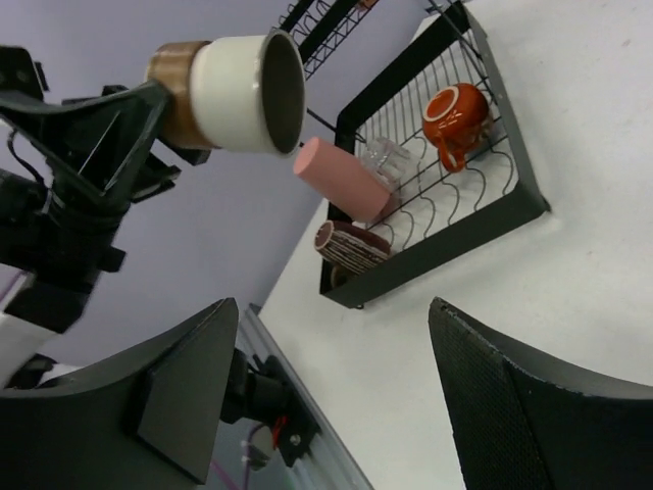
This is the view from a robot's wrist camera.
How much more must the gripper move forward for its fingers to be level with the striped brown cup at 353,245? 24.0 centimeters
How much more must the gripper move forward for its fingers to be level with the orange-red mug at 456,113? 33.0 centimeters
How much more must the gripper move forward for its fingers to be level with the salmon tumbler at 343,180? 35.0 centimeters
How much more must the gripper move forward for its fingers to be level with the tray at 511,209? 19.2 centimeters
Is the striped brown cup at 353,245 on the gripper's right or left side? right
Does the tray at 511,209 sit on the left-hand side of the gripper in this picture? no
